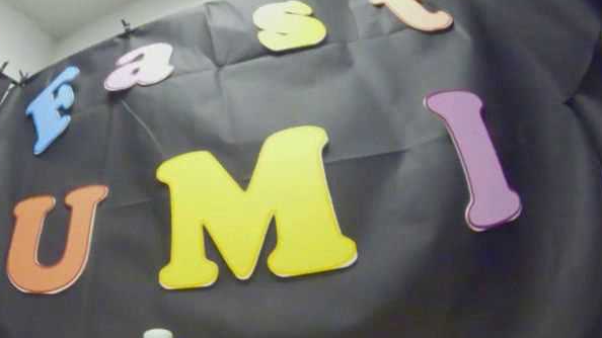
Is point <36, 151> in front of point <334, 232>, as seen from the camera?

nope

Point <184, 160> and point <163, 237>: which one is nearer to the camera?

point <163, 237>

What's the camera depth reading for point <358, 86> (meters)? Just the number.

0.761

